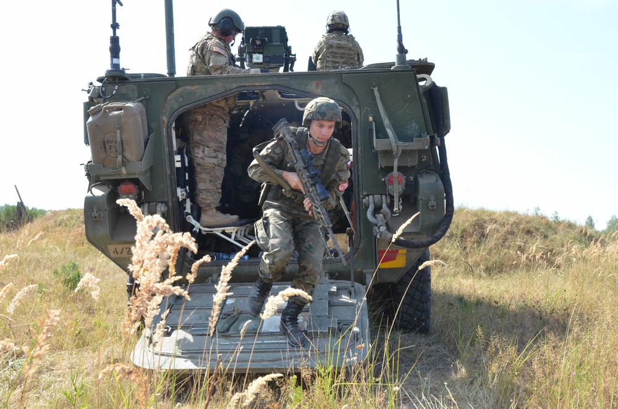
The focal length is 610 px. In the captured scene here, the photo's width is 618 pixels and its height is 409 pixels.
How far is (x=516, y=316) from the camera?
17.4 ft

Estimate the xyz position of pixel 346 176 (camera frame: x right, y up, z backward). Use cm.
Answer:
(26, 20, -426)

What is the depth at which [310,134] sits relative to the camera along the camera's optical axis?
4.15m

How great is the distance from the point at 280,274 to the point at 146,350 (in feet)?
3.23

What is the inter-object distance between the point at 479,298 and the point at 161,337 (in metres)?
4.50

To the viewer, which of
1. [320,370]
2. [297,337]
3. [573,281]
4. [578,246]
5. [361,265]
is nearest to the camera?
[320,370]

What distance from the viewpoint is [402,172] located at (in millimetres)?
4605

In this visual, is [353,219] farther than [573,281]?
No

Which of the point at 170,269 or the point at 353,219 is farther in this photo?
the point at 353,219

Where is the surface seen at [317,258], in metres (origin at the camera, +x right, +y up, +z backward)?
(0.06, -0.35, -3.98)

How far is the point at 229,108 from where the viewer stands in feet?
17.9

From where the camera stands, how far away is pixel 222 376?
137 inches

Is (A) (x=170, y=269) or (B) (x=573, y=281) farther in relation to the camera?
(B) (x=573, y=281)

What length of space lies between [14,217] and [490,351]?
12.8m

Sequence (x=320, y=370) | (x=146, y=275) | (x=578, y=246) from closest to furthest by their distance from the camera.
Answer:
(x=146, y=275)
(x=320, y=370)
(x=578, y=246)

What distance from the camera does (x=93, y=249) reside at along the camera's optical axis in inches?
398

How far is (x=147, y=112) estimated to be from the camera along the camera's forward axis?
186 inches

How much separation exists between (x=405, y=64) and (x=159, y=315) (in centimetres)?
262

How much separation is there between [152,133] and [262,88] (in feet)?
3.04

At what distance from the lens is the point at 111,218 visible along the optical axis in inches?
182

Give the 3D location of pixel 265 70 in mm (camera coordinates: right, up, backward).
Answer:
(-477, 1466, -6660)

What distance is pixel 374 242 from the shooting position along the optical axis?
4.65 meters

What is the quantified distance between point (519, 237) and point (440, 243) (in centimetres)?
126
